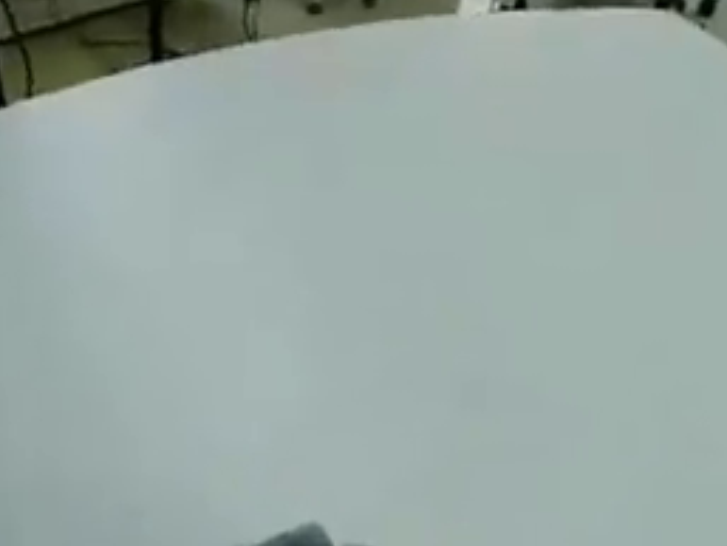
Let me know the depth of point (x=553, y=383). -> Around 206 millimetres.
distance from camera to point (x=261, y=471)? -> I'd estimate 167 millimetres.
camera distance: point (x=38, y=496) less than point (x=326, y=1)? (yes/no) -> yes
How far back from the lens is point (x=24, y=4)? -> 2299 millimetres or so.
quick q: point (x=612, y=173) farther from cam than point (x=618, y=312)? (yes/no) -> yes
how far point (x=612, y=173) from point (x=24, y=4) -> About 2900 millimetres apart.
